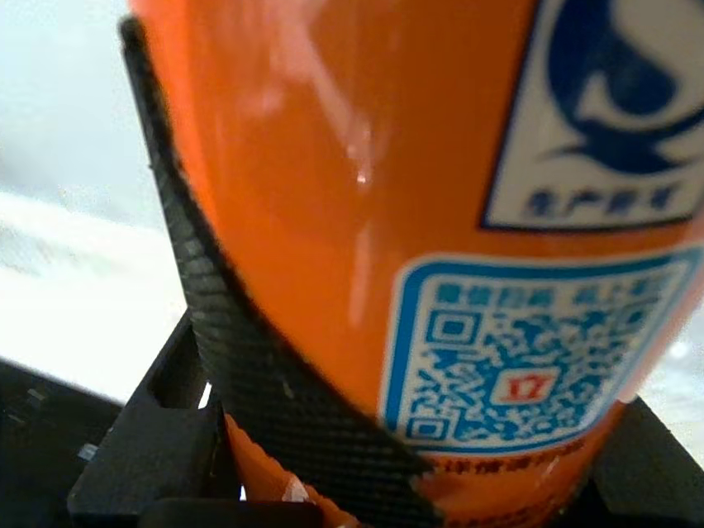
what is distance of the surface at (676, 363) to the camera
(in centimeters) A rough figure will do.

23cm

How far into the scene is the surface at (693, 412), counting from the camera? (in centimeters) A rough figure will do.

22cm

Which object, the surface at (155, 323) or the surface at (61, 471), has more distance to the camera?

the surface at (155, 323)

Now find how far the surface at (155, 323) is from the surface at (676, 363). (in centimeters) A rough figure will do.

23cm

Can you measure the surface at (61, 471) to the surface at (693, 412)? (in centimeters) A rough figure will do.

26cm

